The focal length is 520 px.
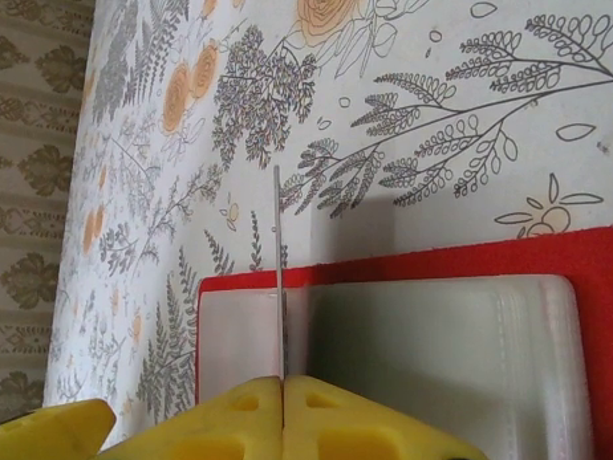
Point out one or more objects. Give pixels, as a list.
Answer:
- thin card (279, 276)

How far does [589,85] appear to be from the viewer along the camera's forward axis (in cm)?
9.0

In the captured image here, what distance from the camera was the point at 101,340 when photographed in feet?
1.173

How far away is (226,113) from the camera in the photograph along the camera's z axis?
0.726 ft

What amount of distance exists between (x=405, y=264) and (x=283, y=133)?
80 mm

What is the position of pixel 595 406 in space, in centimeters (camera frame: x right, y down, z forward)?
(4.2, 2.5, 7.8)

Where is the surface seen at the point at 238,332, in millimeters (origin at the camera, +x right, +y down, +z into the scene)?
(-21, 30, 156)

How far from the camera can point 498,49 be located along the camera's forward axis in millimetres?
106

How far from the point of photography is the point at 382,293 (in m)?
0.112

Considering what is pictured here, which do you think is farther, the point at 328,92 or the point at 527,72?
the point at 328,92

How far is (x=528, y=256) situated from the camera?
8.9 cm

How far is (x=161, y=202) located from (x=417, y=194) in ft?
0.637

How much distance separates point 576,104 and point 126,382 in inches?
10.72

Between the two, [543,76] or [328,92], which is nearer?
[543,76]

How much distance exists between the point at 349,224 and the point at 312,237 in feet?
0.057

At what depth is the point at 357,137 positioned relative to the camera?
0.142 meters

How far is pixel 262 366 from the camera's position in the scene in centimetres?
14.1

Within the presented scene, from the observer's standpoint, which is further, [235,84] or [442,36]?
[235,84]
